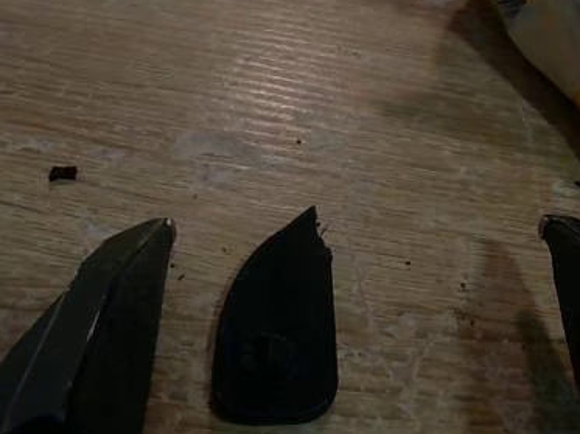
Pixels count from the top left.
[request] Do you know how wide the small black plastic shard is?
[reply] 1.9 centimeters
